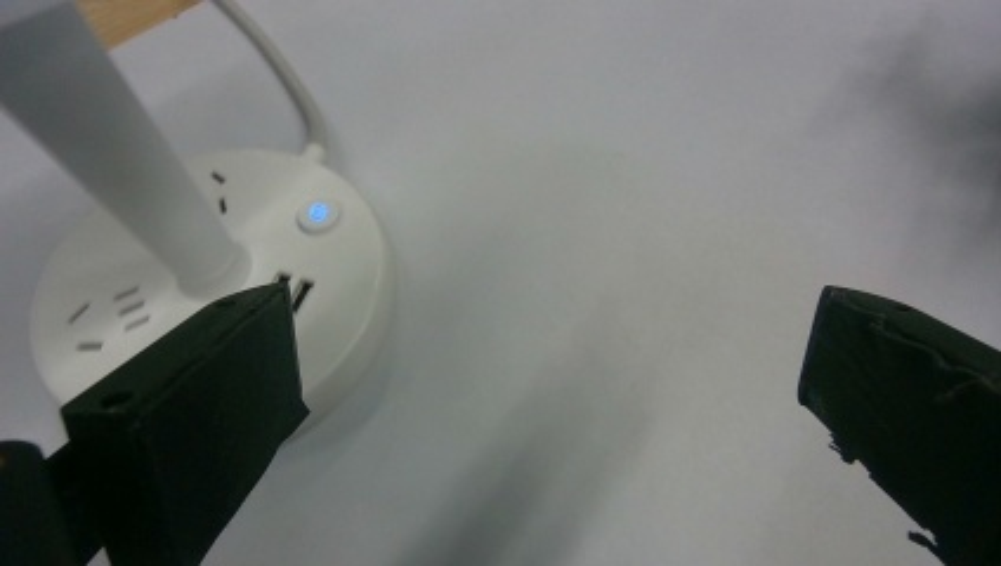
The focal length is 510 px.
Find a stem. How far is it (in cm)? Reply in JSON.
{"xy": [119, 152], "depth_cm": 11.8}
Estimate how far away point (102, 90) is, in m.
0.109
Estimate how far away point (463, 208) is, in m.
0.234
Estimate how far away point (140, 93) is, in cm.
25.9
